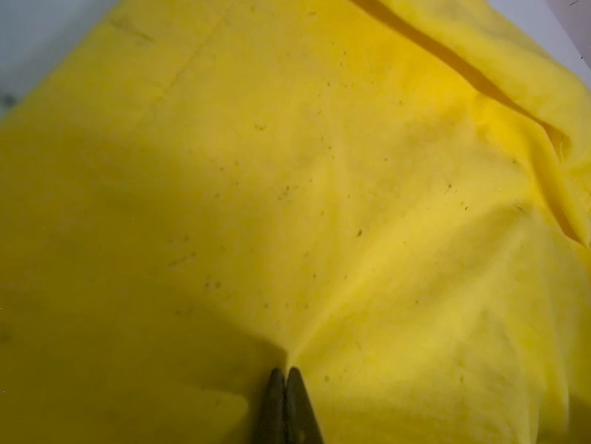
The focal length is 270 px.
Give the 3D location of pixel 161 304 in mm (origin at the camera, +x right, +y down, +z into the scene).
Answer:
(-39, 22, 77)

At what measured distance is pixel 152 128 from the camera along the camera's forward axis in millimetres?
79

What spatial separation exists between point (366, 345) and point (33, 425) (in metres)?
0.101

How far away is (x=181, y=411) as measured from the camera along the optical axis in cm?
7.6

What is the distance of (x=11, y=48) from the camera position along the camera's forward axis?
64 mm

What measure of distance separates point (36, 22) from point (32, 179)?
0.037 metres

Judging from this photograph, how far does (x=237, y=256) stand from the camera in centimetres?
8.9

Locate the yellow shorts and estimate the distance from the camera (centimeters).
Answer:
[316,196], 10.2 centimeters

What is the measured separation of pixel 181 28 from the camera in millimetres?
84

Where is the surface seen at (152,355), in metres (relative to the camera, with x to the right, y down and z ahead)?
(-0.040, 0.034, 0.075)

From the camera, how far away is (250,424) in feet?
0.280

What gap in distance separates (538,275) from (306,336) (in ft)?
0.541

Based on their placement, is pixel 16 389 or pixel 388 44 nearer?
pixel 16 389

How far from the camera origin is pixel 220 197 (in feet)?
0.287

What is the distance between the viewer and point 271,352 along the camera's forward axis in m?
0.092

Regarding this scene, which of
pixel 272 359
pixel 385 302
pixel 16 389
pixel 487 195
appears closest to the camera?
pixel 16 389

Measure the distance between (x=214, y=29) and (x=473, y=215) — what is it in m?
0.144

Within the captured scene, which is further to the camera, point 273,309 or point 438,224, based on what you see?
point 438,224
